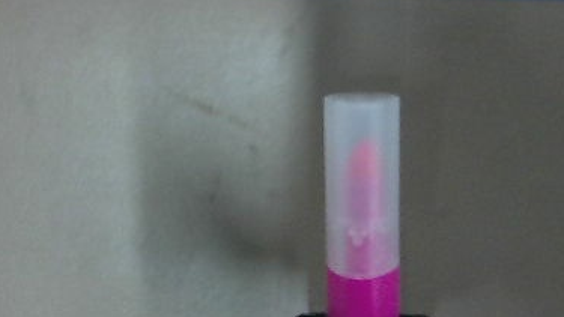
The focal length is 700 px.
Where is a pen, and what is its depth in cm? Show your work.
Position in the image: (361, 122)
Opposite edges: (328, 280), (399, 280)
Apparent span = 399 - 328 = 71 px
Real span ≈ 1.5 cm
Depth = focal length * real span / apparent span = 700 * 1.5 / 71 = 14.8 cm
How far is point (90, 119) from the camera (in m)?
0.169
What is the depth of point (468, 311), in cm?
17.7
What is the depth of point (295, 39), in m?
0.165
